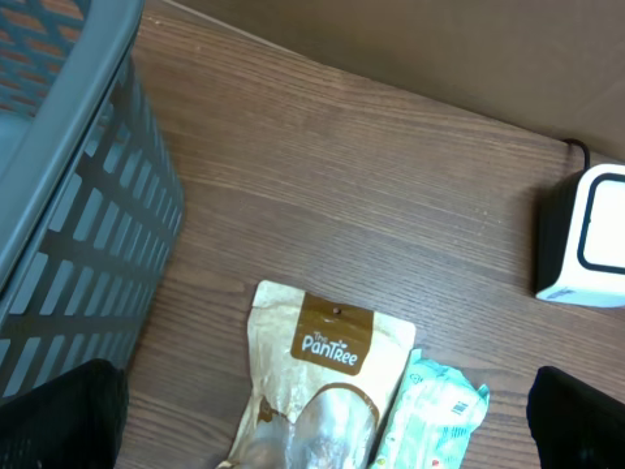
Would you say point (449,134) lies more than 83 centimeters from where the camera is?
no
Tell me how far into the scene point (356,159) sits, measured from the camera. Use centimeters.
roughly 44.4 centimeters
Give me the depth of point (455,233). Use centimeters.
roughly 42.9 centimeters
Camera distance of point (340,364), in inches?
roughly 14.5 inches
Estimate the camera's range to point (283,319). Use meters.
roughly 0.377 meters
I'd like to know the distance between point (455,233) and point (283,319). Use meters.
roughly 0.195 meters
